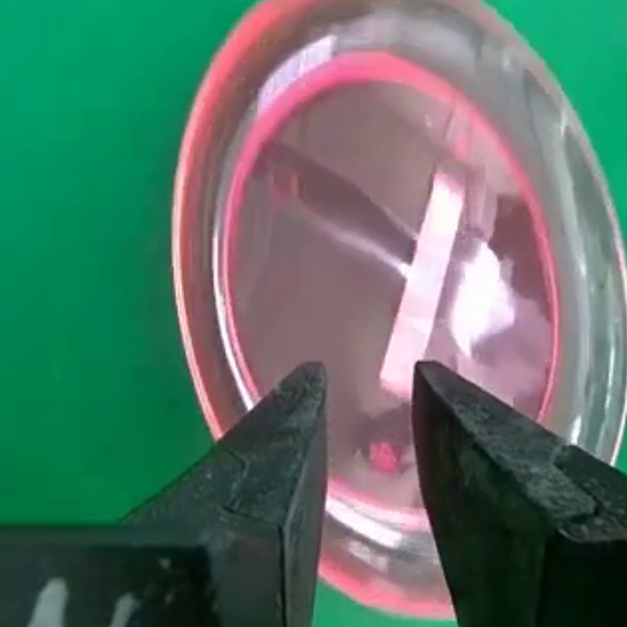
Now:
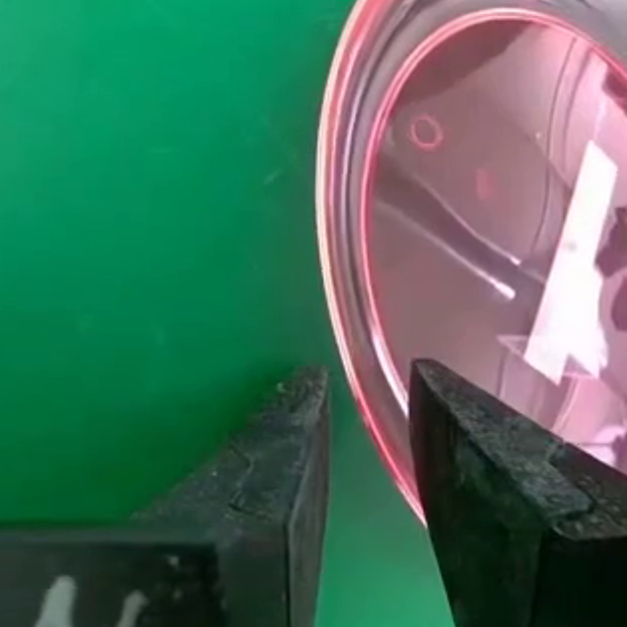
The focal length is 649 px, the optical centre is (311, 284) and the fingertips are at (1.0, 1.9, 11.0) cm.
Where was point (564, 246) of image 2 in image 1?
[419, 257]
